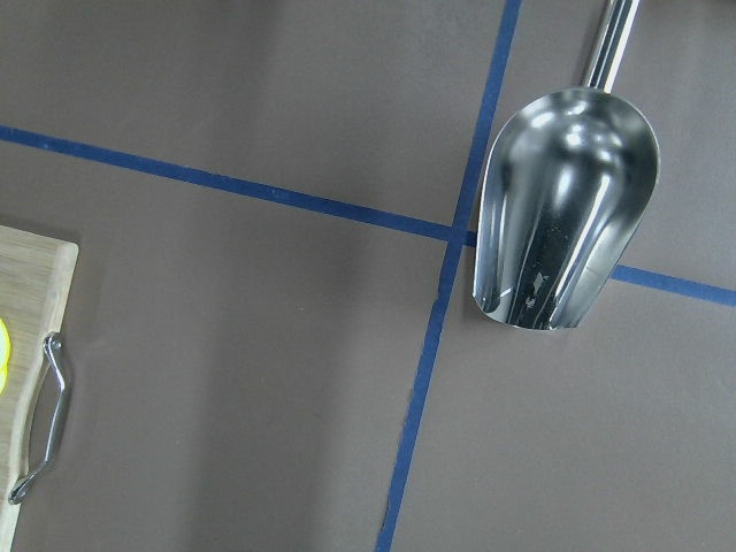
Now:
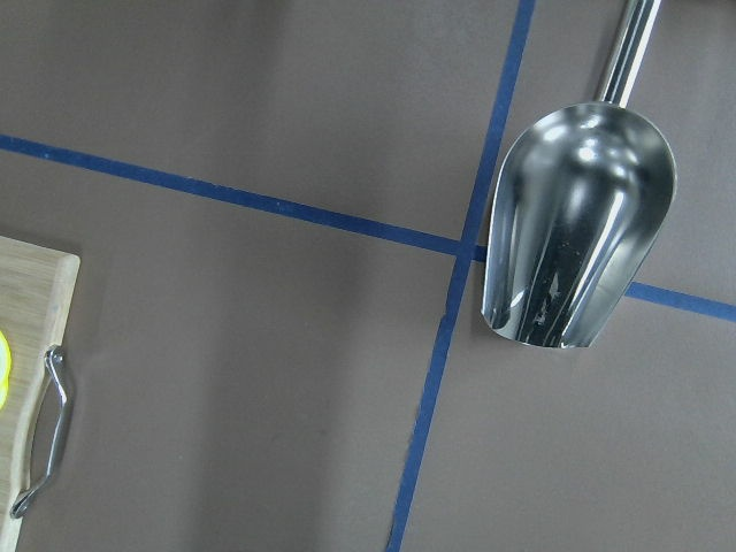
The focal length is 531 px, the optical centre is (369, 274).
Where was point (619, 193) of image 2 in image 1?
[605, 177]
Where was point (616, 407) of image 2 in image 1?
[606, 388]
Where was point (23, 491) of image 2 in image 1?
[21, 477]
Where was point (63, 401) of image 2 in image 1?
[62, 388]
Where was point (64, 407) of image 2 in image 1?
[63, 394]
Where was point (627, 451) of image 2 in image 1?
[616, 431]
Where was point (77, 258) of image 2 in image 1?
[76, 246]
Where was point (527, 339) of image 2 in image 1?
[517, 322]
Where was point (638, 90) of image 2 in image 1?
[622, 76]
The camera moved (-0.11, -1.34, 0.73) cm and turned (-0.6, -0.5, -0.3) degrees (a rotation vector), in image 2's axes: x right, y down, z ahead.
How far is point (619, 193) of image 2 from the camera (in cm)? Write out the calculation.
In image 1: (605, 177)
Lens distortion: small
With the camera's turn undone = (605, 177) rotated by (0.6, 0.5, 0.3) degrees = (612, 172)
Disparity in y = 172 - 193 = -21 px
Pixels from centre = 172 - 274 = -102 px
Depth = (focal length * move down - pixels from centre * move ahead) / disparity = (531 * (-1.34) - (-102) * 0.73) / (-21) = (-711.54 - (-74.46)) / (-21) = -637.08 / (-21) = 30.3 cm
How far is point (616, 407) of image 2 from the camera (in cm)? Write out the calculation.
In image 1: (606, 388)
Lens distortion: small
With the camera's turn undone = (606, 388) rotated by (0.6, 0.5, 0.3) degrees = (610, 384)
Disparity in y = 384 - 407 = -23 px
Pixels from centre = 384 - 274 = 110 px
Depth = (focal length * move down - pixels from centre * move ahead) / disparity = (531 * (-1.34) - 110 * 0.73) / (-23) = (-711.54 - 80.3) / (-23) = -791.84 / (-23) = 34.4 cm
